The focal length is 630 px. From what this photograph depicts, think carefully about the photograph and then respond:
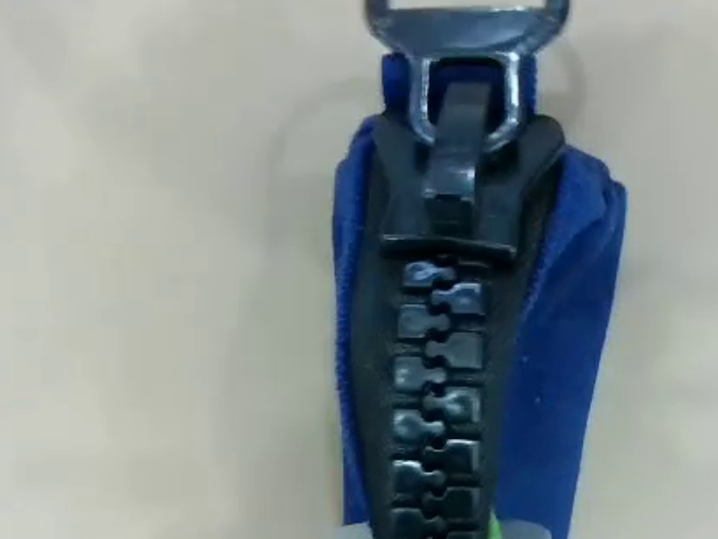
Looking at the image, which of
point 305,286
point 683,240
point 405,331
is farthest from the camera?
point 305,286

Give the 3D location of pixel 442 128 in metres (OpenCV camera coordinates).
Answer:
(0.013, -0.023, 0.100)

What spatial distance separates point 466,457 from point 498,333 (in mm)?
18

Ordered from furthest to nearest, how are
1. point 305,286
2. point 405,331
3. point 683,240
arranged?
1. point 305,286
2. point 683,240
3. point 405,331

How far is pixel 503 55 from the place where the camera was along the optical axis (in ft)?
0.349

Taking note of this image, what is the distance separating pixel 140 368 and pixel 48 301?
0.047 metres

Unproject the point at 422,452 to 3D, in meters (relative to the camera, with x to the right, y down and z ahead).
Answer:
(0.009, 0.025, 0.085)

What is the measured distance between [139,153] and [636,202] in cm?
15.8

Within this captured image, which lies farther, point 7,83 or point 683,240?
point 7,83

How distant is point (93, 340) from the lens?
220 millimetres

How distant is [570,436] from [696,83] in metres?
0.108

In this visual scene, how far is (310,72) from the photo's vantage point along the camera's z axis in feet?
0.612

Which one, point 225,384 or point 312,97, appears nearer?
point 312,97

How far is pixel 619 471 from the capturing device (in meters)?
0.185

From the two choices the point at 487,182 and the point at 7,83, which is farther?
the point at 7,83

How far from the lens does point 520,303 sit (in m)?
0.095

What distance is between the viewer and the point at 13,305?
0.227 metres

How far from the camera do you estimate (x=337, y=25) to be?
7.18 inches

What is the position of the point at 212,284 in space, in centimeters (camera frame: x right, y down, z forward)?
(-4.8, 0.4, 20.5)

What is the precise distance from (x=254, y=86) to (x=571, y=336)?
0.392 feet

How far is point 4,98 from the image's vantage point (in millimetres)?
214

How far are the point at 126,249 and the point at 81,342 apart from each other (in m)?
0.042

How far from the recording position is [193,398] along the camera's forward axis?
214 mm
